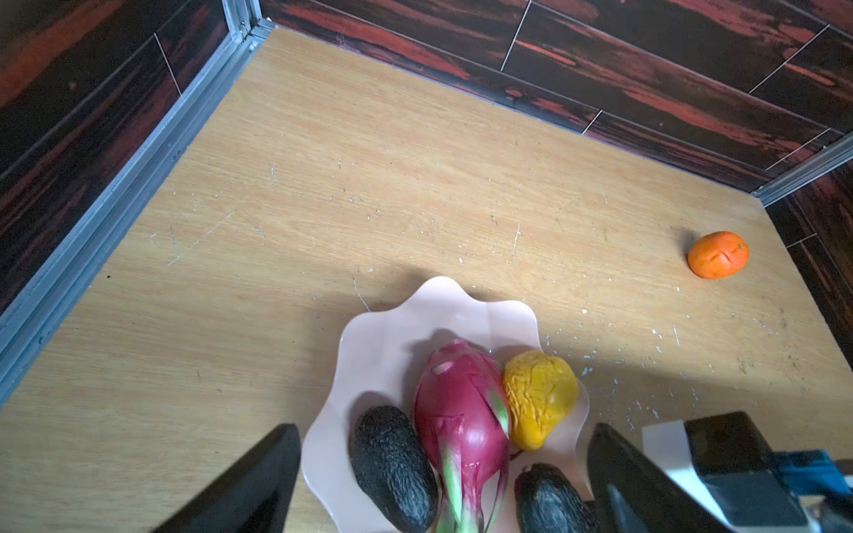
To line up with the bowl at (392, 332), the gripper must shift left.
The approach depth from the fingertips to the bowl at (392, 332) is about 17 centimetres.
